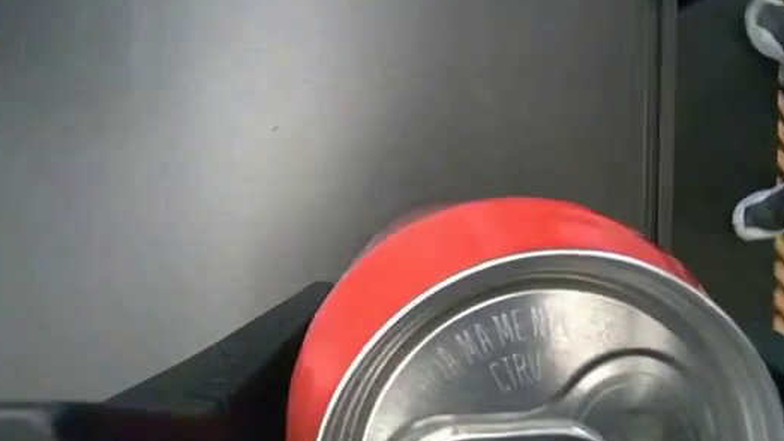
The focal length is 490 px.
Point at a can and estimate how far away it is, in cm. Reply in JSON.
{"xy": [526, 357], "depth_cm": 5.4}
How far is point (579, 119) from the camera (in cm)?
18.2
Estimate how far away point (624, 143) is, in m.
0.185
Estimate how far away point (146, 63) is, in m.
0.161
